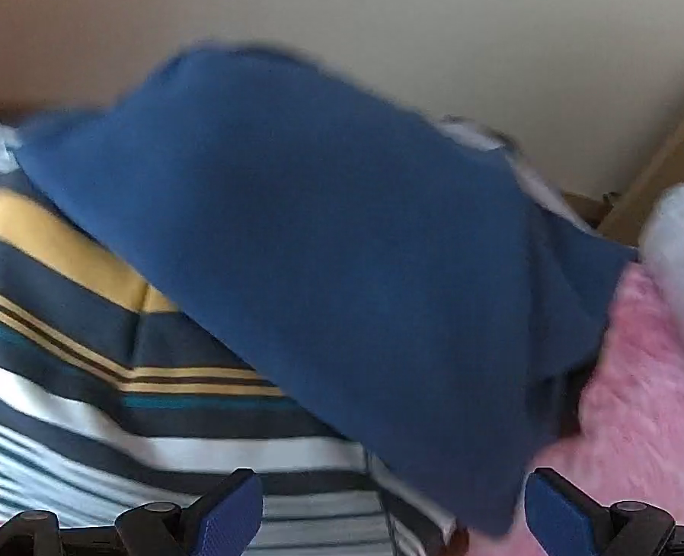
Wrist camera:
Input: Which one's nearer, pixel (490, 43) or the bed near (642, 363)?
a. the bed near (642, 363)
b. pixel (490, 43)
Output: a
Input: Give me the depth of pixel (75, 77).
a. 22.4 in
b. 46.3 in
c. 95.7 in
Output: b
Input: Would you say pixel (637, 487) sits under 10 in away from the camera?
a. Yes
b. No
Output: b
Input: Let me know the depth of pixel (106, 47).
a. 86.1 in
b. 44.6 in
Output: b
